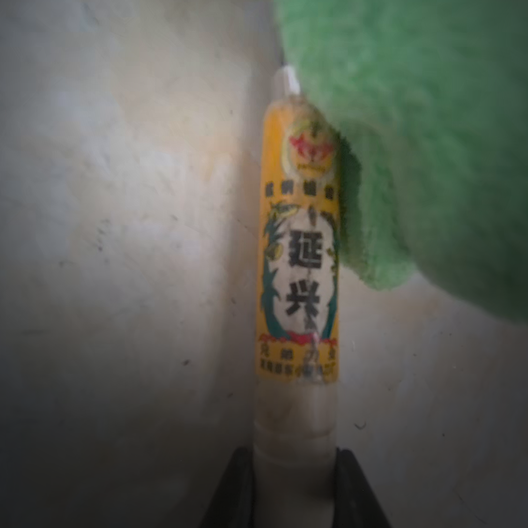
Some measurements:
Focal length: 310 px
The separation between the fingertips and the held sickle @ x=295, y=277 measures 5.5 centimetres.
